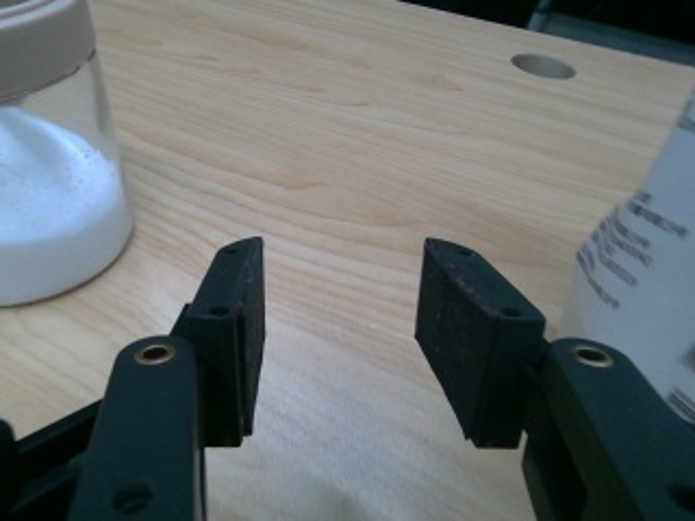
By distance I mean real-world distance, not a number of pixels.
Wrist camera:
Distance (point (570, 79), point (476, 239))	22.8 cm.
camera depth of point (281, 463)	13.1 cm.
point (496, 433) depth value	8.2 cm.
